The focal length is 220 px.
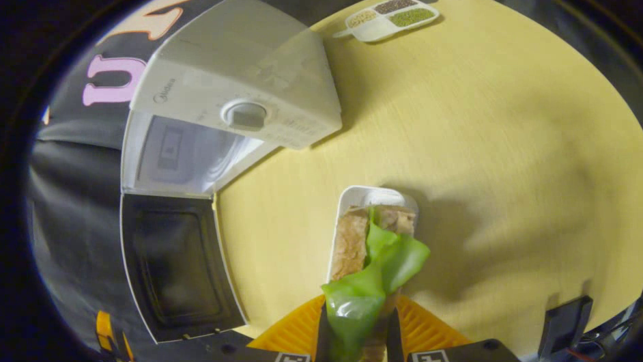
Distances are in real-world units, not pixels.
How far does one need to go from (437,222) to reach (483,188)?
0.204 ft

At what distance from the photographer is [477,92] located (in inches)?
7.10

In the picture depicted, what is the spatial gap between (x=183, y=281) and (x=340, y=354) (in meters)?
0.428

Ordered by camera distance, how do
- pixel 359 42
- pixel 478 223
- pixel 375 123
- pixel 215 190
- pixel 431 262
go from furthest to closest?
pixel 215 190 → pixel 359 42 → pixel 375 123 → pixel 431 262 → pixel 478 223

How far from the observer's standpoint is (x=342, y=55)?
0.319 m

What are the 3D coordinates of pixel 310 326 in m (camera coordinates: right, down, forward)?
(-0.009, 0.083, 0.089)

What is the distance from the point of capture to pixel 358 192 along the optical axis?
0.745 feet

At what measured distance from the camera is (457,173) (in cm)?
18.8

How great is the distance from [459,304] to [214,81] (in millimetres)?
335

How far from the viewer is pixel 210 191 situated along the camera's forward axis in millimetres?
471

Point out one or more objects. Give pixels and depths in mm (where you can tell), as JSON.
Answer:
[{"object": "white tray", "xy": [361, 199], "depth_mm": 233}, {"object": "microwave oven", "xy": [238, 102], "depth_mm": 187}, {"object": "bench", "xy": [504, 160], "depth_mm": 157}, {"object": "food", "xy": [364, 270]}]

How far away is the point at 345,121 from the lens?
0.955 ft

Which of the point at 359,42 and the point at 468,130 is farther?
the point at 359,42

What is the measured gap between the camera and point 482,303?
140 millimetres

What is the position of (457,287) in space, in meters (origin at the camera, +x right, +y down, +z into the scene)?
(0.135, 0.119, 0.162)

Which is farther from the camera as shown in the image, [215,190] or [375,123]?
[215,190]

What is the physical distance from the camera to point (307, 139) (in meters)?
0.283

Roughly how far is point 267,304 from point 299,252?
16.4cm
